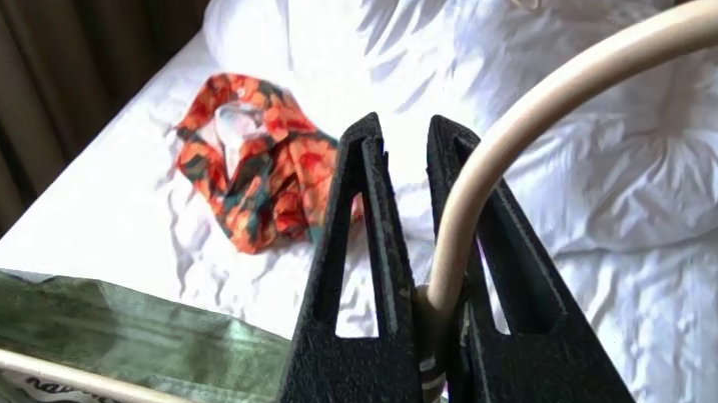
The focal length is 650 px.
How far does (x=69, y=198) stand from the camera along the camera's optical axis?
1145 millimetres

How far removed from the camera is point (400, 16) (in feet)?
3.282

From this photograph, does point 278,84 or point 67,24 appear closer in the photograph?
point 278,84

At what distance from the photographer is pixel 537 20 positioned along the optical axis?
988 mm

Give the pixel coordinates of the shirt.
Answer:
[16, 319]

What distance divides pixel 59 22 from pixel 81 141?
0.374m

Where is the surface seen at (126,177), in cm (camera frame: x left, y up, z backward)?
(42.7, 4.6, -118.1)

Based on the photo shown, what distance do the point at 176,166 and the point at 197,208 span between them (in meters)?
0.115

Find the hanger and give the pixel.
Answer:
[617, 38]

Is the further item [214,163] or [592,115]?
[214,163]

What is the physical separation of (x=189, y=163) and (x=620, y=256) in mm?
765

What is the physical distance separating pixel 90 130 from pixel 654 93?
1.672m

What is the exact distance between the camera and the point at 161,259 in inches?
41.68

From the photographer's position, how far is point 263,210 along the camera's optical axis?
3.420 ft

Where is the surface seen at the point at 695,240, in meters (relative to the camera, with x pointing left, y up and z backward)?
(-0.569, -0.065, -1.093)

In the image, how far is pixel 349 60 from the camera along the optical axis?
1045 millimetres

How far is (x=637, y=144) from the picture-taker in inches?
40.34

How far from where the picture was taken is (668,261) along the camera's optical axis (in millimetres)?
1061

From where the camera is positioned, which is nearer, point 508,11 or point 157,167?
point 508,11
